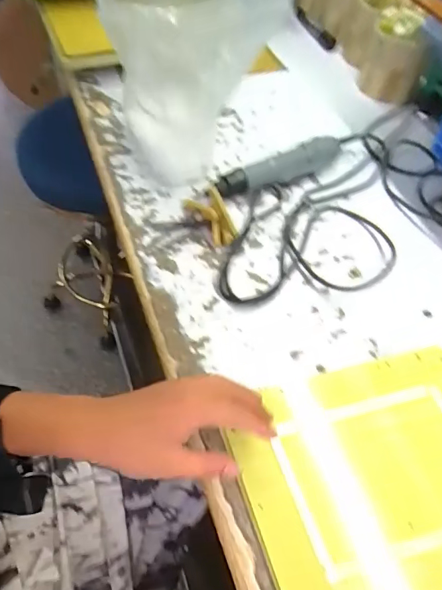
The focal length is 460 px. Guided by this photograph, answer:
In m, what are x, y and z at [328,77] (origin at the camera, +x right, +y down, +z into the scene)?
(0.181, -0.371, 0.825)

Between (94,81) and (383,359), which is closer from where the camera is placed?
(383,359)

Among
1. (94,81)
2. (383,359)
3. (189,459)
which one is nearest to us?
(189,459)

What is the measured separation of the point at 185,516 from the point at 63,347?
0.88 m

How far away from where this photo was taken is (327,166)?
2.120 feet

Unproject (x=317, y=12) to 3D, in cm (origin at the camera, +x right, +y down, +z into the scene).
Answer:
(17.9, -53.4, 91.9)

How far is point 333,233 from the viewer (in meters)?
0.58

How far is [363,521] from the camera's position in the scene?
0.38 meters

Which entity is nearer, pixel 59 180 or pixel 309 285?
pixel 309 285

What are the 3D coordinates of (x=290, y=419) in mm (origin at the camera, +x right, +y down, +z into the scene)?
(63, 115, 419)

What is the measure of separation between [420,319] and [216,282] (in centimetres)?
22.4

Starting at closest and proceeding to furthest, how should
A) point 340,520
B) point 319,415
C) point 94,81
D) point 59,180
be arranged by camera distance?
point 340,520
point 319,415
point 94,81
point 59,180

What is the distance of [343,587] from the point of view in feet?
1.12

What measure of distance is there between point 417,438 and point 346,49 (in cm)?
72.8

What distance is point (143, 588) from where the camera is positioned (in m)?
0.52

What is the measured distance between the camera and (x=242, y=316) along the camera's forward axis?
49.1 centimetres

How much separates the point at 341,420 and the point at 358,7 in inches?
27.01

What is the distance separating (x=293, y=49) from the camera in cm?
79.6

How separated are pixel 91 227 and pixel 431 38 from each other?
38.18 inches

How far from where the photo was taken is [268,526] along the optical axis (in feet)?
1.19

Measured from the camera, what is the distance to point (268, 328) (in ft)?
1.58

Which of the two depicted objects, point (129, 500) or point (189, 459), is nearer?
point (189, 459)

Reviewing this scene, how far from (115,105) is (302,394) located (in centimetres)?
50.5
